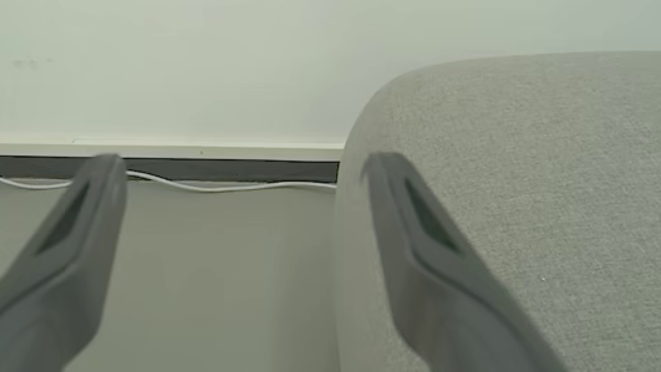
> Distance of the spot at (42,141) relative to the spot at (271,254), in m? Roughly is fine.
0.40m
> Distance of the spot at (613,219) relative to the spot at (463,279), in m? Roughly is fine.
0.30m
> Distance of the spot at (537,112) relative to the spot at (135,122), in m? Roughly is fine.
0.60m
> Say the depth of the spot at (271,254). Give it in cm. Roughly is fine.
81cm
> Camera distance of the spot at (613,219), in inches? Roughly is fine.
14in
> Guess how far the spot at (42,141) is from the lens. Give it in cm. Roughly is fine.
88cm
